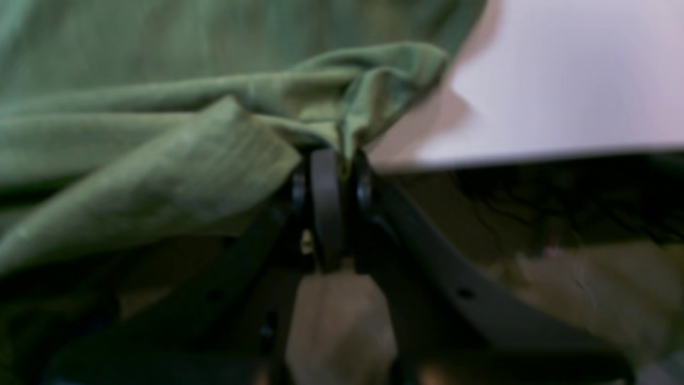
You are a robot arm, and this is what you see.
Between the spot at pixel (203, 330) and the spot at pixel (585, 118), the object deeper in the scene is the spot at pixel (585, 118).
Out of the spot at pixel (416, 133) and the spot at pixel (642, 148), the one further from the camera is the spot at pixel (642, 148).
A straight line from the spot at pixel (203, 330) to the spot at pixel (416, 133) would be 0.100 m long.
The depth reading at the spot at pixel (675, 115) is 0.137 m.
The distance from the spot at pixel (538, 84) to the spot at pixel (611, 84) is 0.036 m.
